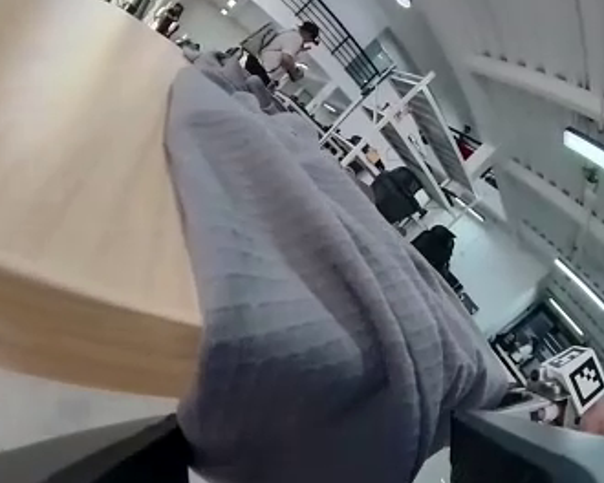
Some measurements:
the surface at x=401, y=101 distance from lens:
2.29 m
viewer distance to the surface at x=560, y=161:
2.63 m
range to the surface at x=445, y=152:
3.08 m
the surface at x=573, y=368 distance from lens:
0.24 m
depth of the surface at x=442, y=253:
2.73 m
